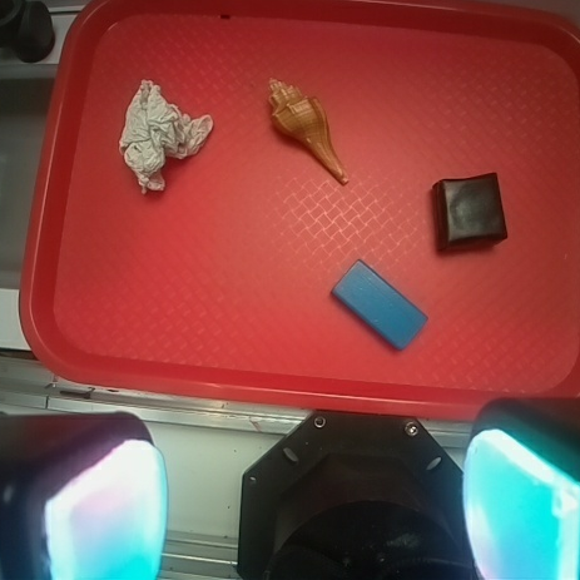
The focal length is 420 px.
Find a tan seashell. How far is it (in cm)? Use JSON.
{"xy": [306, 123], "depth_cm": 28.6}
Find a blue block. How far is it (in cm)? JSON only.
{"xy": [378, 303], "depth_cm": 28.8}
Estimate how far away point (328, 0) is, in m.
0.304
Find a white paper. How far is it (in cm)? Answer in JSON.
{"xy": [160, 133], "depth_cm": 27.1}
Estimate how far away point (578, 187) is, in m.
0.301
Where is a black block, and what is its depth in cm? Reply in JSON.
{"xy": [471, 211], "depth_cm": 28.1}
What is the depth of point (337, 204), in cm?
30.3
